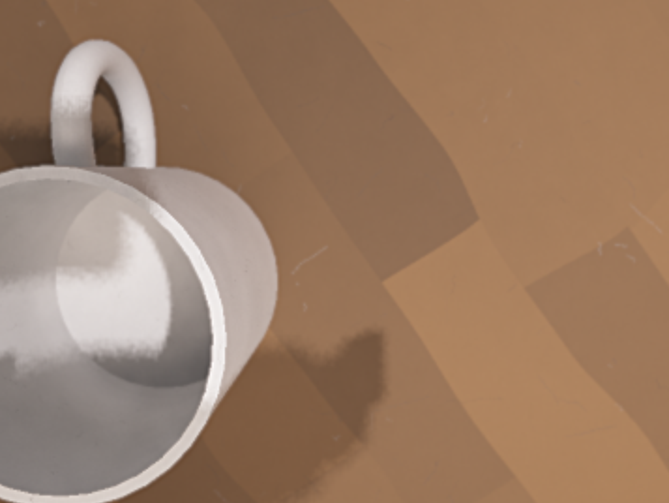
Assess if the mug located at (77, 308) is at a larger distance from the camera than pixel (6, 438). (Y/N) Y
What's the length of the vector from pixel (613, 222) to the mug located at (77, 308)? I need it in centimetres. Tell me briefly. The straight-line distance between pixel (613, 222) and the mug located at (77, 308) is 19.9 cm.
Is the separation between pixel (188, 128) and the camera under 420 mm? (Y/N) Y
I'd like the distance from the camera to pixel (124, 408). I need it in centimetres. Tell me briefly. Pixel (124, 408) lies at roughly 28.4 cm from the camera.
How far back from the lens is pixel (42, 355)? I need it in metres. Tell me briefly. Pixel (42, 355) appears at a camera distance of 0.282 m.
